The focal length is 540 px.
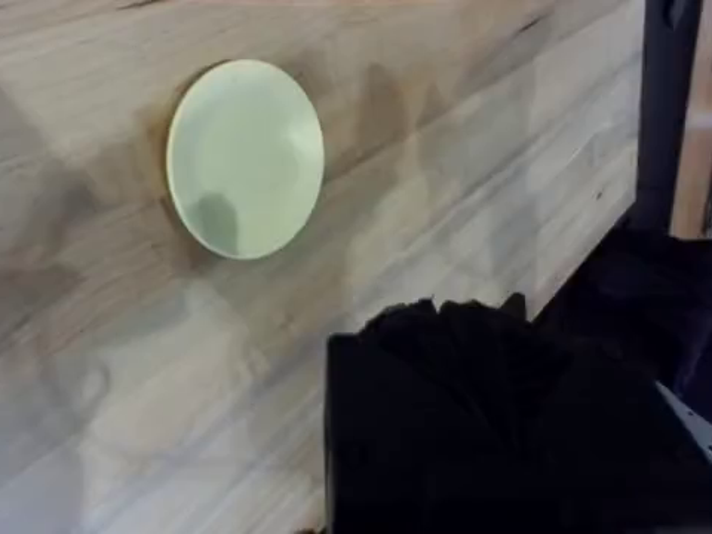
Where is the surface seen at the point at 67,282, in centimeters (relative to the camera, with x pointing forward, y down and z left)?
(25.5, 0.8, 14.2)

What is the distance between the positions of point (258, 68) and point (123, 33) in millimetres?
80

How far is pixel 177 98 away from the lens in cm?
28.2

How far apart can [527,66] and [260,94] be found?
350 mm

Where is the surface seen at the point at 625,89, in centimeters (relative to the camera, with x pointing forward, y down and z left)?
(78.6, -24.6, -37.2)

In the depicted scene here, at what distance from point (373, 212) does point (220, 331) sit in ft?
0.517

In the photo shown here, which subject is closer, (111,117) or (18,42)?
(18,42)

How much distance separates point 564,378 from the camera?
15.6cm

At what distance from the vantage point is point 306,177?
35.5 centimetres

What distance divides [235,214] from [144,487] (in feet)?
0.561

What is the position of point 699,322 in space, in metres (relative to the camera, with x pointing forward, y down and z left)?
(1.205, 0.118, -0.725)

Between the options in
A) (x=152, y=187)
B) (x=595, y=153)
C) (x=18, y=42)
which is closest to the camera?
(x=18, y=42)

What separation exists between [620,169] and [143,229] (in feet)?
2.515

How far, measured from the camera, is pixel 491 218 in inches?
22.39

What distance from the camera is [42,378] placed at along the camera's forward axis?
0.254m

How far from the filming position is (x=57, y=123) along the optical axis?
239 mm

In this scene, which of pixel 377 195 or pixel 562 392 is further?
pixel 377 195

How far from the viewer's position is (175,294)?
0.992 feet

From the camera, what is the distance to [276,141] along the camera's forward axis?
13.17 inches

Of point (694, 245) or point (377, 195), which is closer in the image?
point (377, 195)

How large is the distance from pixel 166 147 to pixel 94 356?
117 millimetres

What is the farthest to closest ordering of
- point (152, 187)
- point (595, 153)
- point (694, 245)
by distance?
1. point (694, 245)
2. point (595, 153)
3. point (152, 187)

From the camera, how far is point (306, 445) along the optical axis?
1.362 ft
